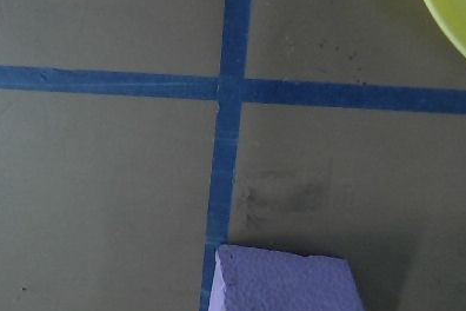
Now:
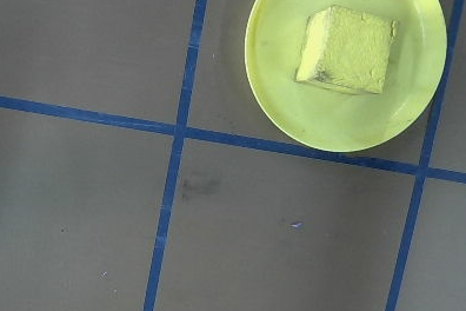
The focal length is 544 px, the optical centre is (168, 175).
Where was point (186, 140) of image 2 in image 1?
[247, 108]
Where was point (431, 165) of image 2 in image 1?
out of view
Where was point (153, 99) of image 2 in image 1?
[161, 23]
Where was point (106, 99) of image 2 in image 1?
[53, 36]
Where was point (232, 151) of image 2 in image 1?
[356, 121]
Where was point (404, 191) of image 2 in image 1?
out of view
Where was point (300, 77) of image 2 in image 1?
out of view
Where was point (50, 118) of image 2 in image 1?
out of view
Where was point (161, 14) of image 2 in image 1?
out of view
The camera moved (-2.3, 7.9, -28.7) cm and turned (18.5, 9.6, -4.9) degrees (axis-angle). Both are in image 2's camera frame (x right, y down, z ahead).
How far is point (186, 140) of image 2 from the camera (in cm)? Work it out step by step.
Match in image 1: (247, 108)
Lens distortion: small
Corrected for the turn = (247, 108) rotated by (-18.5, -9.6, 4.9) degrees = (153, 289)
Shift in y = 289 − 140 = 149 px
Pixels from centre = 289 − 175 = 114 px
Depth = (focal length × move down − pixels from centre × move ahead) ÷ shift = (544 × 7.9 − 114 × (-28.7)) ÷ 149 = (4297.6 − (-3271.8)) ÷ 149 = 7569.4 ÷ 149 = 50.8 cm
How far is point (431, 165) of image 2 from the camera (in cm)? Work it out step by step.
Match in image 1: out of view, so can't triangulate
Depth by eye ≈ 52.8 cm
